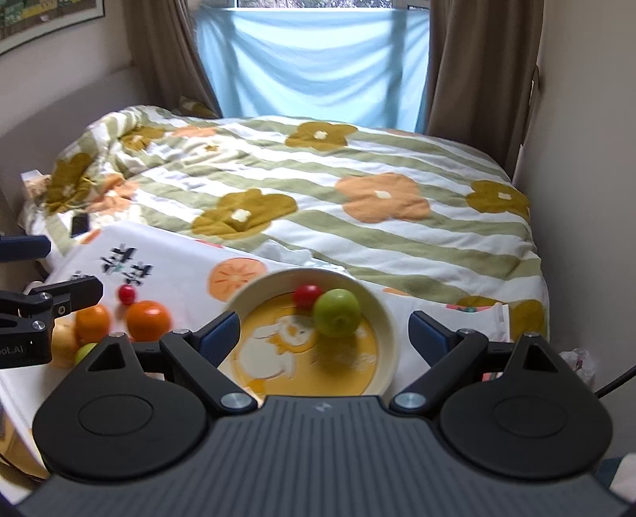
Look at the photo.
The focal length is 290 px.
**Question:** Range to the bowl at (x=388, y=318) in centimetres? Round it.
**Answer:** Around 31 centimetres

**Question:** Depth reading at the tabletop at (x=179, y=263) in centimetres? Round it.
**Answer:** Around 41 centimetres

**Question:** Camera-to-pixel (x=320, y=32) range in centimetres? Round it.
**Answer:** Around 122 centimetres

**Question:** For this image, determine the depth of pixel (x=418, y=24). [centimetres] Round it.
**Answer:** Around 108 centimetres

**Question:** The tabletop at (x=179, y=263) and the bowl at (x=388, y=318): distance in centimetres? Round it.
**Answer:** Around 31 centimetres

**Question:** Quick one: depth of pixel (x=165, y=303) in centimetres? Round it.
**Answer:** Around 36 centimetres

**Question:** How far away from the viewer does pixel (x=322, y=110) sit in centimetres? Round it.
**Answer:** Around 150 centimetres

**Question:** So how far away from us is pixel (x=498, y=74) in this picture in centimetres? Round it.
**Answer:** Around 98 centimetres

